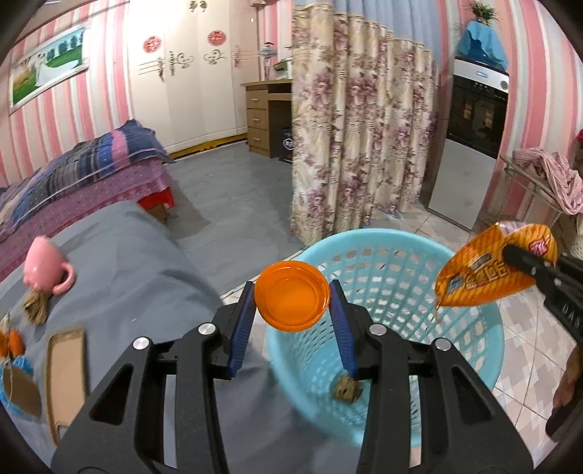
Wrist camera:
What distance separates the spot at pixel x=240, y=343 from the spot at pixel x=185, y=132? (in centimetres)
264.9 centimetres.

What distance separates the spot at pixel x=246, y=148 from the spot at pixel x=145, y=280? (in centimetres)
236.6 centimetres.

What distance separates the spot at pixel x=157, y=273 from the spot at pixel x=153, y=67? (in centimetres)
249.8 centimetres.

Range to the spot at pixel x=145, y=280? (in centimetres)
21.2 centimetres.

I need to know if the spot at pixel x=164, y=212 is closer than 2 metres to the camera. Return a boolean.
True

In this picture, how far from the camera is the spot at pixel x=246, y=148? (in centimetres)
234.1 centimetres.

